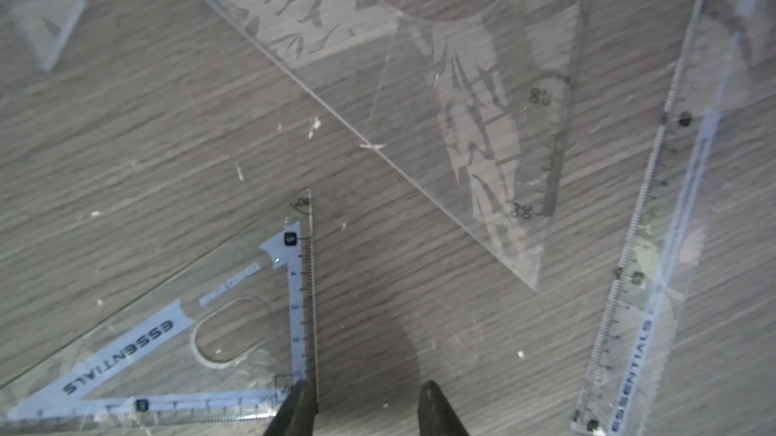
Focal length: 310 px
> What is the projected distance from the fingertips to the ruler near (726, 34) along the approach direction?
5 centimeters
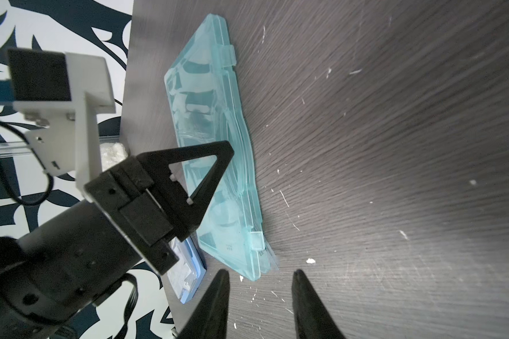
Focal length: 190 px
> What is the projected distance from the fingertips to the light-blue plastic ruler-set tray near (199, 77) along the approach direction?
19 centimeters
